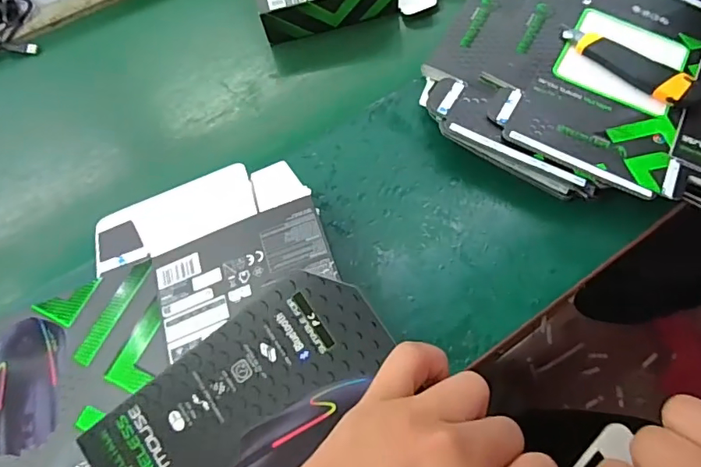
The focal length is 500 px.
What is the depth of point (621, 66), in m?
0.544
